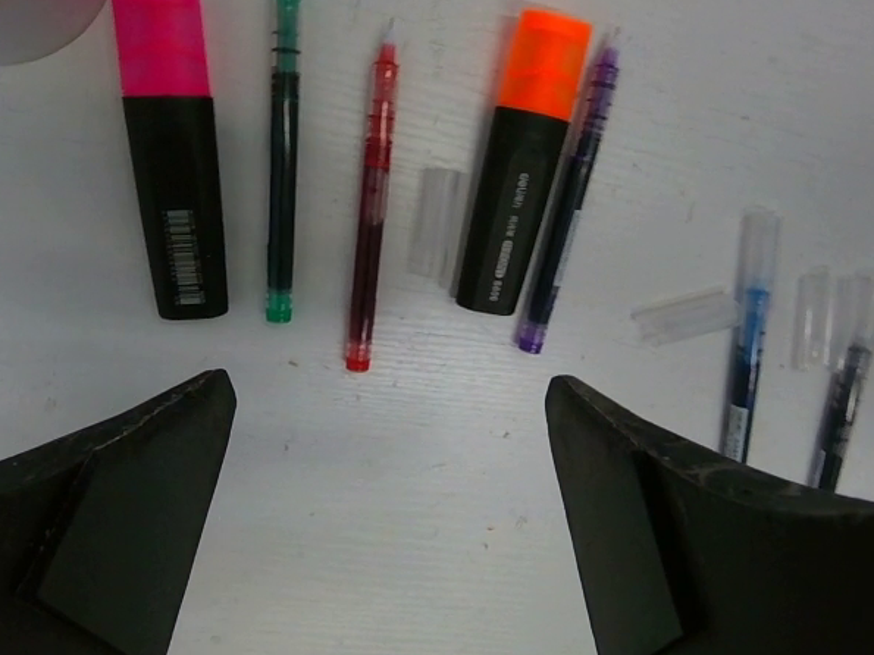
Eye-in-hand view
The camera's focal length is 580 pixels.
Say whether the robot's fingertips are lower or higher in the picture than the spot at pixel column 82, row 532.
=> higher
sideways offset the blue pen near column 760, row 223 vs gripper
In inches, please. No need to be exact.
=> 6 in to the right
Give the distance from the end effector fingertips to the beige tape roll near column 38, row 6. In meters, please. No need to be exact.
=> 0.14 m
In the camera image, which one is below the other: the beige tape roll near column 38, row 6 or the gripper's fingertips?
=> the gripper's fingertips
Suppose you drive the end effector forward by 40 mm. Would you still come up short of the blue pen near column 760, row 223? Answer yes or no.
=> yes
